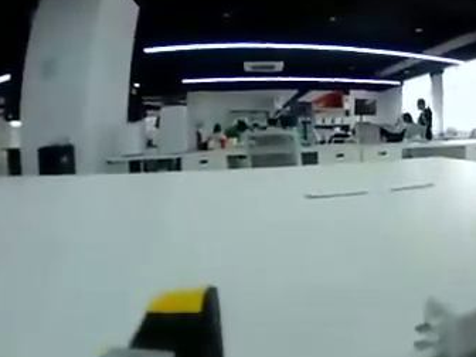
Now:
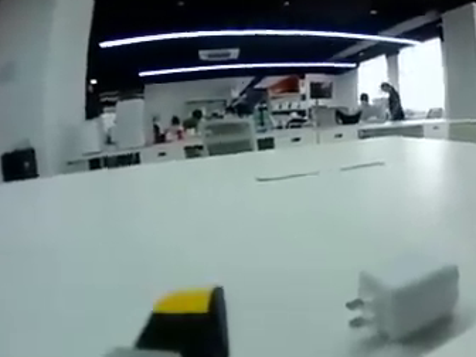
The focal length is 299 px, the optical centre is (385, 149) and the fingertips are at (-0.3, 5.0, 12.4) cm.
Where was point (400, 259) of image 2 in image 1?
[460, 283]
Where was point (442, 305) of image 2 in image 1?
out of view
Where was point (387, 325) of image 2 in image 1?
[450, 347]
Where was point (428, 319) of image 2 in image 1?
out of view
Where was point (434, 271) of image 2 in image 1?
out of view
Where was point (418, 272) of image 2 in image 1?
out of view
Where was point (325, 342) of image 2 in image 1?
out of view
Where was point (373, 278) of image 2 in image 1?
[440, 303]
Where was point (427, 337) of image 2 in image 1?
out of view
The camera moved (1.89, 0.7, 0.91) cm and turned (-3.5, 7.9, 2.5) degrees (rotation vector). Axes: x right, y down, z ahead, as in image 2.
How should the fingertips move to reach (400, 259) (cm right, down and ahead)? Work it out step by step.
Same point in image 1: (460, 283)
Lens distortion: too large to triangulate
Estimated depth ≈ 16.2 cm
Right of the camera ≈ 0.9 cm
Down from the camera ≈ 6.3 cm
From the fingertips = (right, down, depth) - fingertips = (0.9, 6.3, 16.2) - (-0.3, 5.0, 12.4) = (1.2, 1.3, 3.8) cm
Is that point where the fingertips would close? no
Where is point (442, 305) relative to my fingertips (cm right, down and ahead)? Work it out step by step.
Same point in image 1: out of view, so can't triangulate
Estimated depth ≈ 14.7 cm
Right of the camera ≈ 3.2 cm
Down from the camera ≈ 8.6 cm
From the fingertips = (right, down, depth) - fingertips = (3.2, 8.6, 14.7) - (-0.3, 5.0, 12.4) = (3.5, 3.6, 2.3) cm
Is that point where the fingertips would close? no
